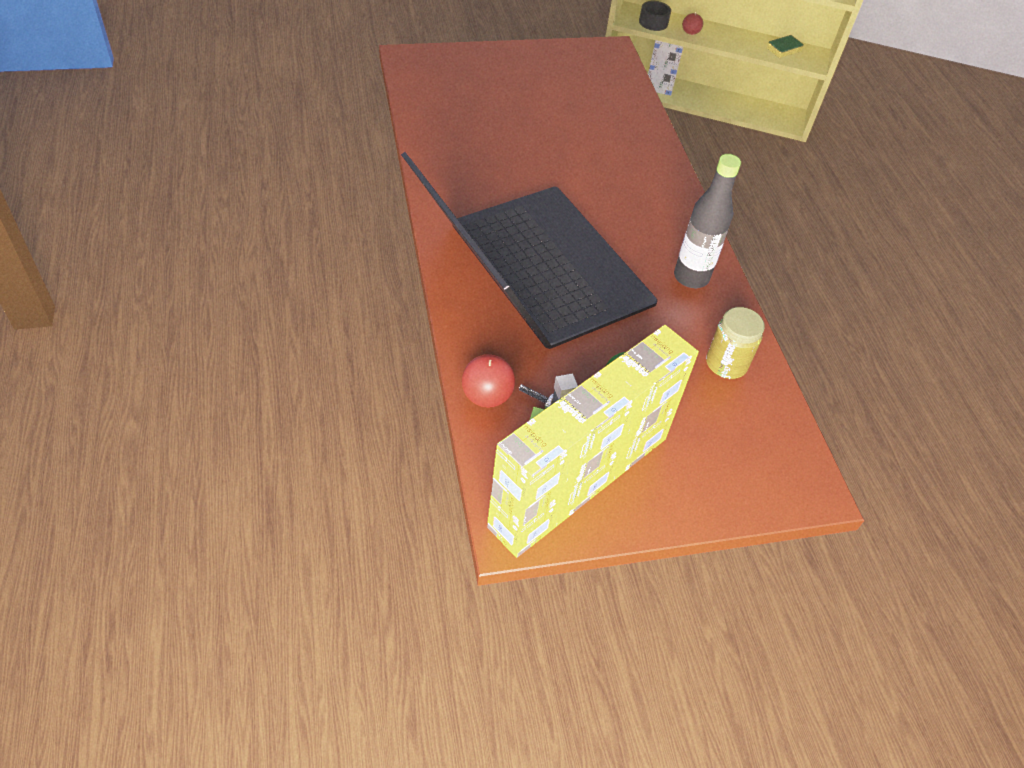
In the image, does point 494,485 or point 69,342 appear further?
point 69,342

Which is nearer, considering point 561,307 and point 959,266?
point 561,307

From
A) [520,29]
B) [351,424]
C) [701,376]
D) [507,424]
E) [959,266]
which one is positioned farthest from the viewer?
[520,29]

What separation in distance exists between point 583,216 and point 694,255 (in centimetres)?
21.8

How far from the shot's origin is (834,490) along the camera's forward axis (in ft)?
4.066

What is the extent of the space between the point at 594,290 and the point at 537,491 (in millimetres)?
484

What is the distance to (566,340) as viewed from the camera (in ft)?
4.456

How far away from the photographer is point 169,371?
218.8 centimetres

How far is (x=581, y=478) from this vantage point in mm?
1115

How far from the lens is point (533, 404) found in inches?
50.73

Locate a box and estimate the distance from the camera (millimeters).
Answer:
[587,439], 1037 millimeters

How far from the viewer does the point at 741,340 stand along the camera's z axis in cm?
127.7

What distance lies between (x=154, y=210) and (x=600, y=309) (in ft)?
5.392

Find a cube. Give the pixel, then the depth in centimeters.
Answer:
(564, 385), 117.4 centimeters

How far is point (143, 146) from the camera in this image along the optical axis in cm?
268.7

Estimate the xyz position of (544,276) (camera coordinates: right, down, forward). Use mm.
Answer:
(51, -170, 1429)

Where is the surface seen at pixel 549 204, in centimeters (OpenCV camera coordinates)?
(6.4, -30.5, 153.7)

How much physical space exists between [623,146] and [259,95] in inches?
65.00

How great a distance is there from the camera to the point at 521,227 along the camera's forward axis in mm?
1495
